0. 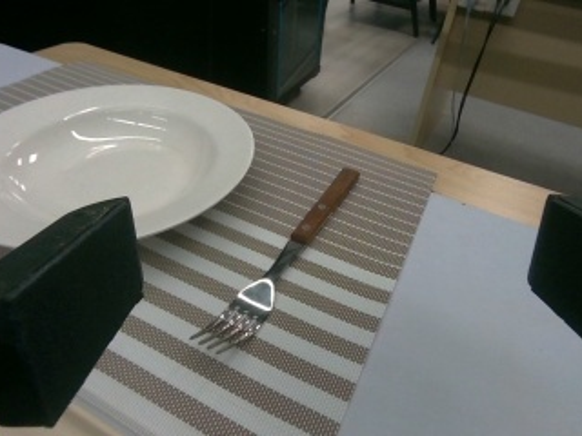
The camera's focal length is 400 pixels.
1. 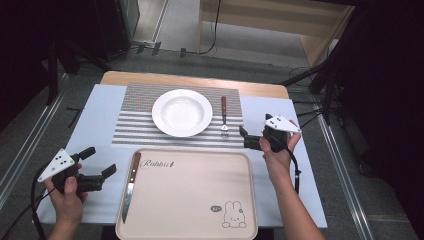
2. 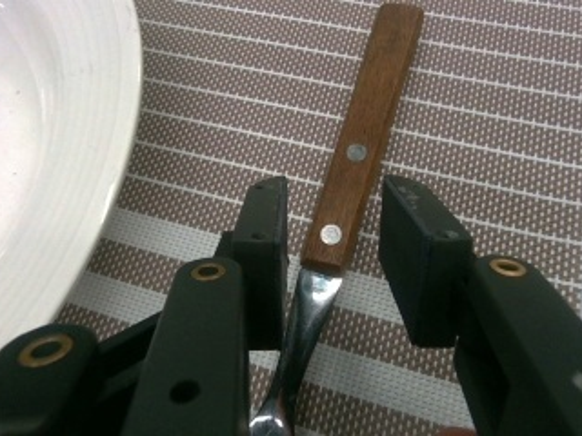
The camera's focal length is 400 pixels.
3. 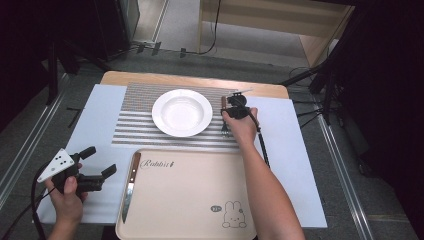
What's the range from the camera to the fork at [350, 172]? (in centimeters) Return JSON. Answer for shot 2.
{"value_cm": 11.9}
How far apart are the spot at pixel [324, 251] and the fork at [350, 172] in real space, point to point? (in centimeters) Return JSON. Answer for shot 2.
{"value_cm": 2.6}
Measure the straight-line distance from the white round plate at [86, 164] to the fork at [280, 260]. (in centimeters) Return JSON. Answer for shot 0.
{"value_cm": 18.9}
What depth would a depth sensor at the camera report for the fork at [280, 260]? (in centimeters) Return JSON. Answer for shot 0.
{"value_cm": 26.7}
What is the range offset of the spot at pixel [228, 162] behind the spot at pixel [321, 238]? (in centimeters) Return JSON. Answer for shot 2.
{"value_cm": 2.3}
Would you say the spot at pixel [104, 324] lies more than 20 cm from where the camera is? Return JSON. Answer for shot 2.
{"value": false}
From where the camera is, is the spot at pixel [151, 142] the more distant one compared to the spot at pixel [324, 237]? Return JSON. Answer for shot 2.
{"value": true}
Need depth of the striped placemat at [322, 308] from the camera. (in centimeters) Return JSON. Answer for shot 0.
{"value_cm": 24.4}
